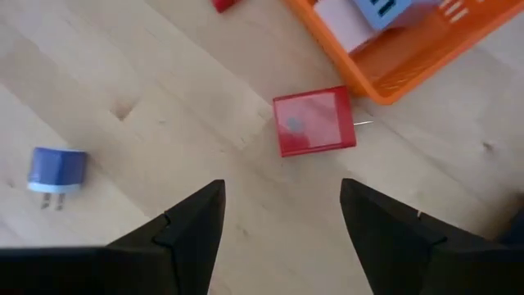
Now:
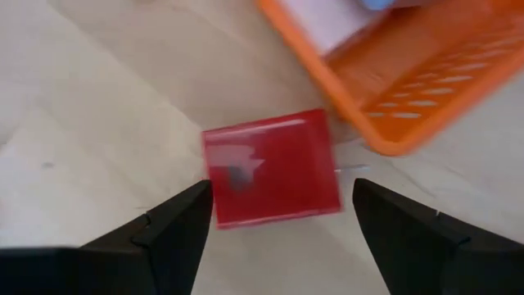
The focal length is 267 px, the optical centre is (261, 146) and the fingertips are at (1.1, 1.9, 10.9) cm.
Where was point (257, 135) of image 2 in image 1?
[305, 101]
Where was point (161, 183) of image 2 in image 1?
[237, 134]
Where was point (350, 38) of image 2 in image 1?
[362, 44]
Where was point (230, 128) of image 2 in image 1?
[289, 96]
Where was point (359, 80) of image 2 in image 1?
[369, 68]
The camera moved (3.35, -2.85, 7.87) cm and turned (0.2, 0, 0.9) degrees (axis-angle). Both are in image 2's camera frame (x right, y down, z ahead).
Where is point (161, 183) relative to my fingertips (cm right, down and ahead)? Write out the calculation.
In image 1: (237, 134)
Lens distortion: small
With the camera's turn undone = (237, 134) rotated by (-0.2, 0, -0.9) degrees = (237, 135)
Parallax in x = 237 − 161 = 76 px
Pixels from centre = 237 − 261 = -24 px
Depth = (focal length × move right − pixels from centre × move ahead) ÷ parallax = (267 × 3.35 − (-24) × 7.87) ÷ 76 = (894.45 − (-188.88)) ÷ 76 = 1083.33 ÷ 76 = 14.3 cm
Right of the camera = (x − centre x) × depth ÷ focal length = (161 − 261) × 14.3 ÷ 267 = -5.4 cm
Down from the camera = (y − centre y) × depth ÷ focal length = (183 − 146) × 14.3 ÷ 267 = 2.0 cm
Offset = (right, down, depth) − fingertips = (-5.4, 2.0, 14.3) − (1.1, 1.9, 10.9) = (-6.5, 0.1, 3.4) cm
Between the fingers? no
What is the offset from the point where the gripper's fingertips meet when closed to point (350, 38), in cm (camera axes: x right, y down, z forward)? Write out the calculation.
In image 1: (362, 44)
Lens distortion: small
With the camera's turn undone = (362, 44) rotated by (-0.2, 0, -0.9) degrees = (360, 43)
Parallax in x = 360 − 350 = 10 px
Pixels from centre = 360 − 261 = 99 px
Depth = (focal length × move right − pixels from centre × move ahead) ÷ parallax = (267 × 3.35 − 99 × 7.87) ÷ 10 = (894.45 − 779.13) ÷ 10 = 115.32 ÷ 10 = 11.5 cm
Right of the camera = (x − centre x) × depth ÷ focal length = (350 − 261) × 11.5 ÷ 267 = 3.8 cm
Down from the camera = (y − centre y) × depth ÷ focal length = (38 − 146) × 11.5 ÷ 267 = -4.7 cm
Offset = (right, down, depth) − fingertips = (3.8, -4.7, 11.5) − (1.1, 1.9, 10.9) = (2.7, -6.6, 0.6) cm
Between the fingers? no
